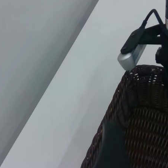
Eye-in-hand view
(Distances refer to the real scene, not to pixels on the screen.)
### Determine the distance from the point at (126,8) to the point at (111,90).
~11.1 inches

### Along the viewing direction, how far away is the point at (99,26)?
~28.8 inches

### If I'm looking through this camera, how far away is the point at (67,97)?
~25.5 inches

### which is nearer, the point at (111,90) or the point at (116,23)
The point at (111,90)

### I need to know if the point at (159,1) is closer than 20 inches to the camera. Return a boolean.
False

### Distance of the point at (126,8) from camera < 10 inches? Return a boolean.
False

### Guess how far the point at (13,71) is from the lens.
~27.4 inches

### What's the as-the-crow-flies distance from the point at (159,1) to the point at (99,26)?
~7.4 inches

